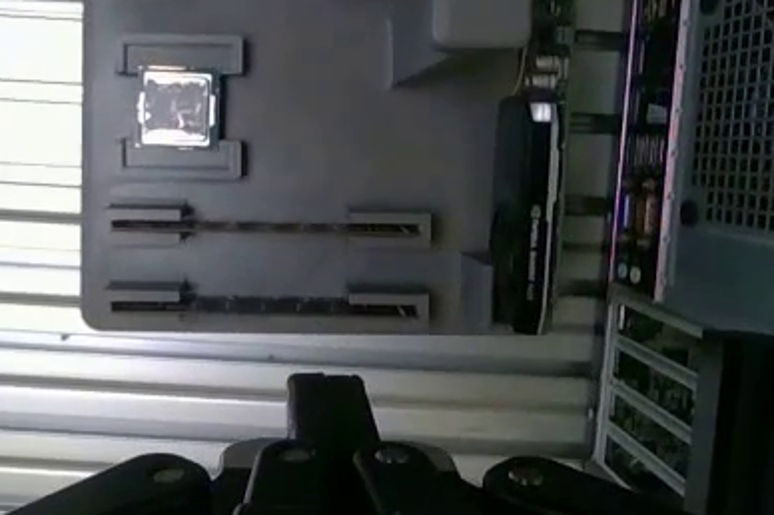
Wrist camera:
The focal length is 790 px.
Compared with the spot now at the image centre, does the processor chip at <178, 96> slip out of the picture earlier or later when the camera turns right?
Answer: Earlier
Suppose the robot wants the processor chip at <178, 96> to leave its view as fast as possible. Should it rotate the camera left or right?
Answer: Right
